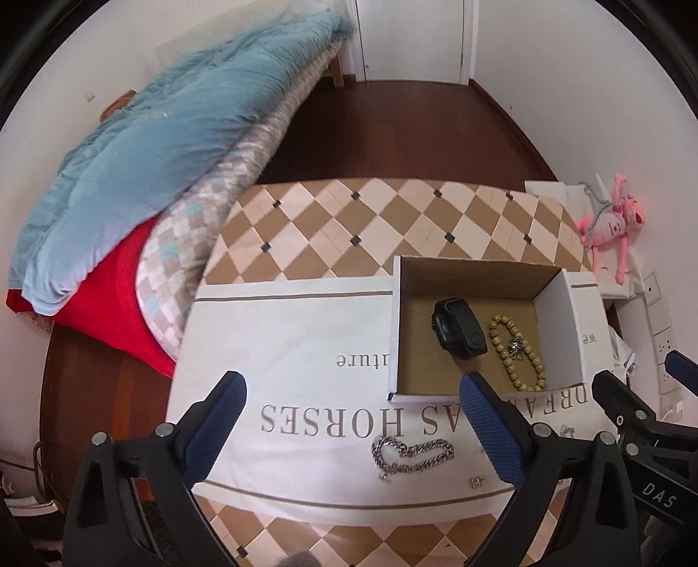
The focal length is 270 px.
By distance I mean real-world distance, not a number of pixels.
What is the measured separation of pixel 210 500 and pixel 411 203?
1.500 ft

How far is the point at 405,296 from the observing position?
0.937ft

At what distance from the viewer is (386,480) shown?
0.207m

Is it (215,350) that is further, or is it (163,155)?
(163,155)

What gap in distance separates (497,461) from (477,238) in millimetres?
304

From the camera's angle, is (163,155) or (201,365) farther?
(163,155)

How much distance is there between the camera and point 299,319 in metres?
0.293

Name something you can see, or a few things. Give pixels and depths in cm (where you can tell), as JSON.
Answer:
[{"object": "chunky silver chain", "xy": [410, 454]}, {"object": "cloth", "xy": [296, 322], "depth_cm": 29.1}, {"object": "open cardboard box", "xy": [554, 297], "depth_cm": 22.1}, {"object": "black watch", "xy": [458, 333], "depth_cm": 21.6}, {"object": "wooden bead bracelet", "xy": [516, 356]}]

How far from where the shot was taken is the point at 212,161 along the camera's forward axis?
415mm

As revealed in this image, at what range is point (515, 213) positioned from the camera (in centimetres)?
32.9

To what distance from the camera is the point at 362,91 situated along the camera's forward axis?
61.16 inches

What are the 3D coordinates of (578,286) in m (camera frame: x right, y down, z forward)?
(0.311, -0.014, 0.267)

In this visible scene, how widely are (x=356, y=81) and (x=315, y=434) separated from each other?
237.5 centimetres

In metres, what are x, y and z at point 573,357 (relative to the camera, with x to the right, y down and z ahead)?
(0.207, 0.057, 0.178)

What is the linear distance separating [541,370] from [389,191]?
12.20 inches

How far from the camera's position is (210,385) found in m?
0.265

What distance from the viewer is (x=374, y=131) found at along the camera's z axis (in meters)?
1.231

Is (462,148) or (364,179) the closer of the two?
(364,179)
